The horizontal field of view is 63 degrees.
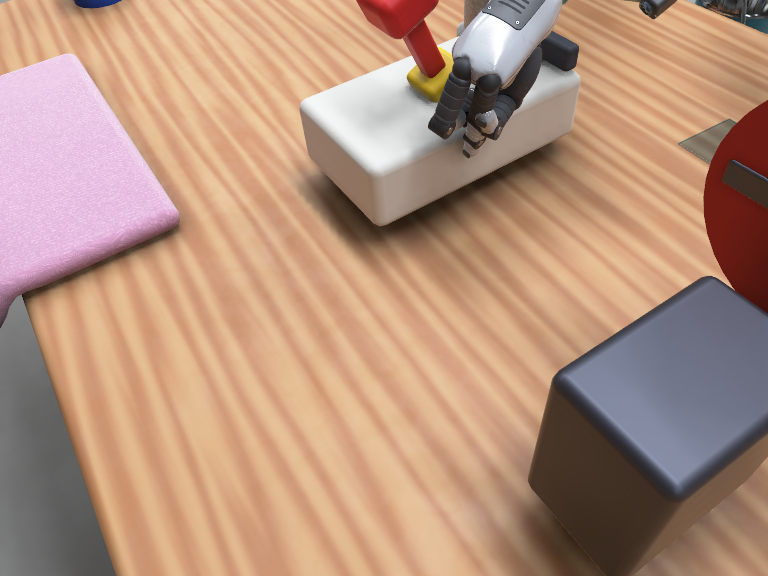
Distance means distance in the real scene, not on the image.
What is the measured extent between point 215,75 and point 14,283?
0.386 meters

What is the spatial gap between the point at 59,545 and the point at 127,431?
36.99 inches

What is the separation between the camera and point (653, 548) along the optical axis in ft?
1.059

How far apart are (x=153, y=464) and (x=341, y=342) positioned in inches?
6.60

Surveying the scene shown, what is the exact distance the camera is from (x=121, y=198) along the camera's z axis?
0.616 meters

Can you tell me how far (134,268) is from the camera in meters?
0.586

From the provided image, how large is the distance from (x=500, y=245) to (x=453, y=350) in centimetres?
12.6

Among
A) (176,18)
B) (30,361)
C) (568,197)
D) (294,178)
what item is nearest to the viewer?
(568,197)

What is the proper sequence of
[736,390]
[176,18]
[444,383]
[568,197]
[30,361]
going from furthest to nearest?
[30,361]
[176,18]
[568,197]
[444,383]
[736,390]

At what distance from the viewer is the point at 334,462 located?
17.49 inches

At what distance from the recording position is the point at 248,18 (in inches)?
35.60

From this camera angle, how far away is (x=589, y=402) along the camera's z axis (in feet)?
0.968

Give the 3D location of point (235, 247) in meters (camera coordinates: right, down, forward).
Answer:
(-0.142, -0.039, 0.595)

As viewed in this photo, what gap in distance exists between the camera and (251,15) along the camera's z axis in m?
0.910

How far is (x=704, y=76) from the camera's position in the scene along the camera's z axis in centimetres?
72.7

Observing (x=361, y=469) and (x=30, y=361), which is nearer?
(x=361, y=469)

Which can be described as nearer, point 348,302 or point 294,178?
point 348,302

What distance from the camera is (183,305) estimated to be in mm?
551

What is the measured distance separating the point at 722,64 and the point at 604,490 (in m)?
0.636

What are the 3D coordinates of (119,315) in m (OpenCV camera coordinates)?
(-0.233, 0.024, 0.549)

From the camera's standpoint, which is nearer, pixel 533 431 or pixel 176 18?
pixel 533 431

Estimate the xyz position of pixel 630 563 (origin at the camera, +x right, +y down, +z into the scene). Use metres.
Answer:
(0.131, 0.146, 0.330)

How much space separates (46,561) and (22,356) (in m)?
0.538
